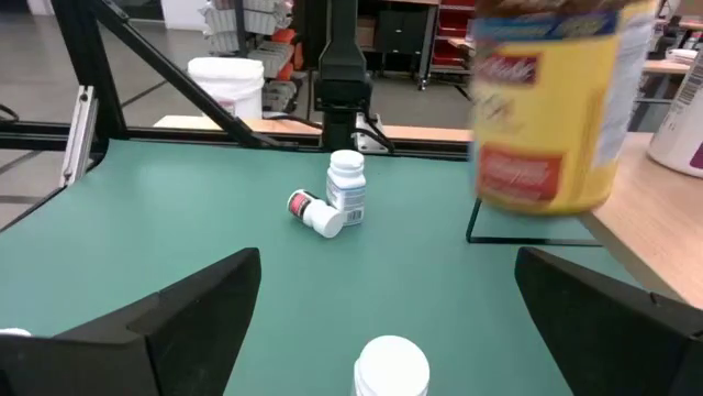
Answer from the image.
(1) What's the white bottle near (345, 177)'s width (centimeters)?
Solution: approximately 4.6 centimeters
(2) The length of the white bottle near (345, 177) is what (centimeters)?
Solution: approximately 8.8 centimeters
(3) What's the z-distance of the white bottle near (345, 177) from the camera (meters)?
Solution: approximately 0.407 meters
